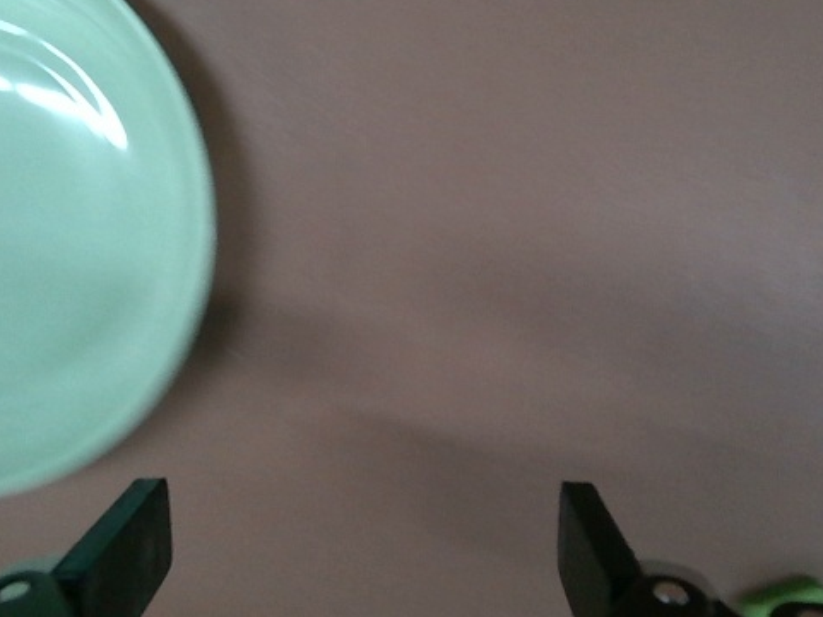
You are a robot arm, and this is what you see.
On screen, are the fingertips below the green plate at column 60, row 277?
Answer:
yes
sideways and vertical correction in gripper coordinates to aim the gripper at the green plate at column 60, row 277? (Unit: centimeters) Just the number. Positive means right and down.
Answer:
-11.4, -5.2
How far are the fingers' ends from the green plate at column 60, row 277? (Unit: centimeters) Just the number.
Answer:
14.8
